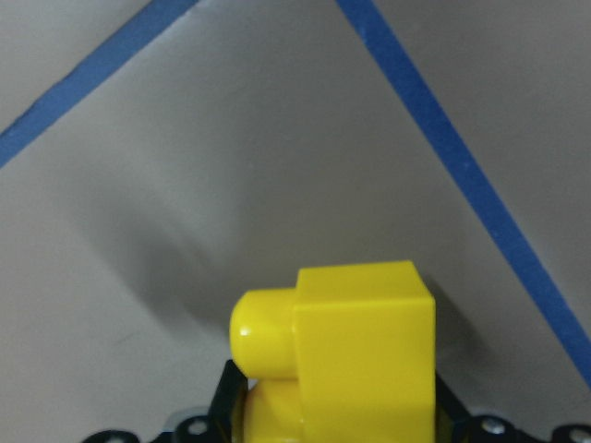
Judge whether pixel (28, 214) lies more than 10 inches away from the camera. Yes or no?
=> no
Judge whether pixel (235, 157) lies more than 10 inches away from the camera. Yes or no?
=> no
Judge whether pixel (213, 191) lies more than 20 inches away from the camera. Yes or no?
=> no
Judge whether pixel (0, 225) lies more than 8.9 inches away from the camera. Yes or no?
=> no
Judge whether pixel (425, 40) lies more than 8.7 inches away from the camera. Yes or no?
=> no
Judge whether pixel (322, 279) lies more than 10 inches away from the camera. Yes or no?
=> no
